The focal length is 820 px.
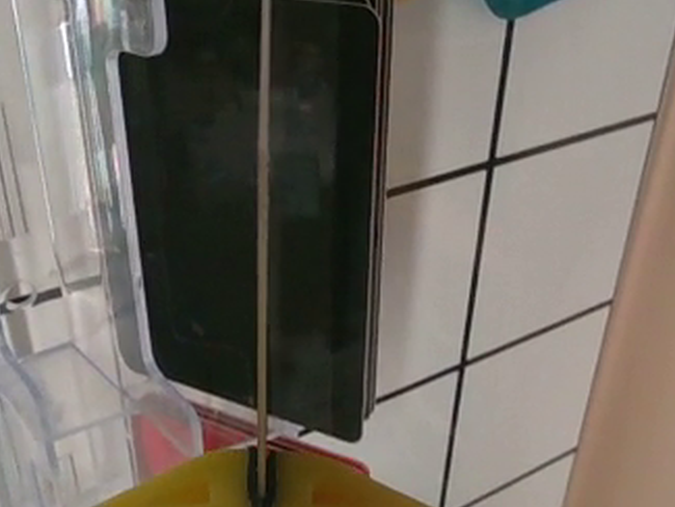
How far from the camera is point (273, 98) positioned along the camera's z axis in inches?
5.05

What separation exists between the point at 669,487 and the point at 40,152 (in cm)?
39.1

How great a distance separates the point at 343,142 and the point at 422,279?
21.1cm

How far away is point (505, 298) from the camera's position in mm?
375

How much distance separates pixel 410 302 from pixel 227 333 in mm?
189

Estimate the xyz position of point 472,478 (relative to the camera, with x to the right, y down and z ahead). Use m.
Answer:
(0.067, 0.113, 0.431)

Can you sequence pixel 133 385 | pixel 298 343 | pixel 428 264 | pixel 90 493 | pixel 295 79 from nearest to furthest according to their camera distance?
1. pixel 295 79
2. pixel 298 343
3. pixel 133 385
4. pixel 90 493
5. pixel 428 264

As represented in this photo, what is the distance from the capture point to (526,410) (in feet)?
1.41

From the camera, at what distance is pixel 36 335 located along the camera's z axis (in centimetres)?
24.2

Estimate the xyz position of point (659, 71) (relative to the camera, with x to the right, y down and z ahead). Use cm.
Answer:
(13.7, -7.9, 36.3)

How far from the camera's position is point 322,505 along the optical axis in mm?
80

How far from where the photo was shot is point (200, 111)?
132 millimetres

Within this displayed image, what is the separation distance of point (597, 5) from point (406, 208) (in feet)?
0.35

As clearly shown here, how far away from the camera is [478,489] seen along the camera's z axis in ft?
1.45

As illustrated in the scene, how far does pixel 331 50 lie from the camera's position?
12.2 cm

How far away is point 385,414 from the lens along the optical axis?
36.4 centimetres

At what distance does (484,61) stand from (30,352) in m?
0.18

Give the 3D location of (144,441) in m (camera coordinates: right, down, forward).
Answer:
(-0.044, 0.042, 0.185)

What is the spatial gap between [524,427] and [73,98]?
30.7 cm

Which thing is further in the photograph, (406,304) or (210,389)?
(406,304)

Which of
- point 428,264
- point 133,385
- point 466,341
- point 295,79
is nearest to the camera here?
point 295,79

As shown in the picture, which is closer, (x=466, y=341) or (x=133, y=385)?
(x=133, y=385)

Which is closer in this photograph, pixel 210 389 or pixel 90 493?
pixel 210 389
